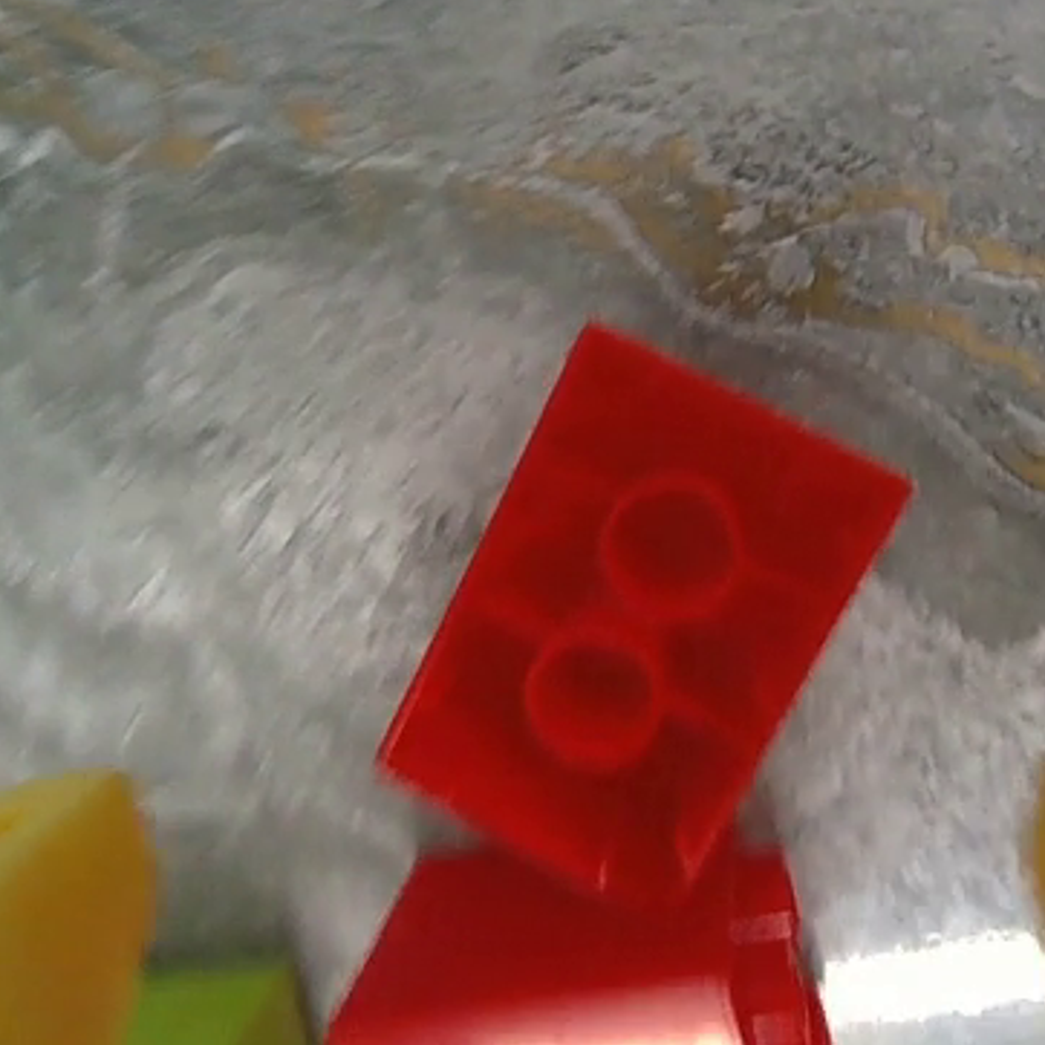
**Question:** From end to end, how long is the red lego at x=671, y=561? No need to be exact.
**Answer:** 5 centimeters

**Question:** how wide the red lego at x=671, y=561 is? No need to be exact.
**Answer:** 3 centimeters

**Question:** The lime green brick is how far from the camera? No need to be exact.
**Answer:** 12 centimeters

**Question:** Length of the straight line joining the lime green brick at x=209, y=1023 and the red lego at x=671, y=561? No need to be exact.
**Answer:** 8 centimeters

